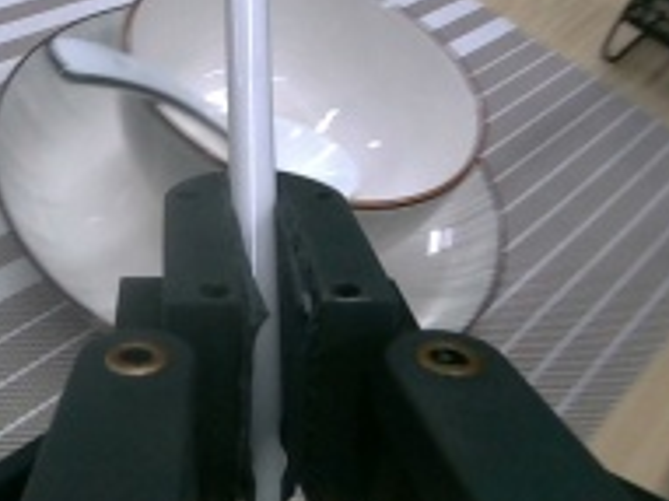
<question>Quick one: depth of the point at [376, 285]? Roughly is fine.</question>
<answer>Close to 8 centimetres.</answer>
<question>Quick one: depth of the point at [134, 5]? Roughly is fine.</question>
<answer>Close to 23 centimetres.</answer>
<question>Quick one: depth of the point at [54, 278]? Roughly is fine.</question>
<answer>Close to 21 centimetres.</answer>
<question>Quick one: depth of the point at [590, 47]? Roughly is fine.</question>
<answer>Close to 46 centimetres.</answer>
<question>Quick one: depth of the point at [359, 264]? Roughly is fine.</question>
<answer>Close to 9 centimetres.</answer>
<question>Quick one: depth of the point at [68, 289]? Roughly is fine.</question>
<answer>Close to 21 centimetres.</answer>
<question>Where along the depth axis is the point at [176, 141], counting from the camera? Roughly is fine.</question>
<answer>Somewhere near 20 centimetres.</answer>
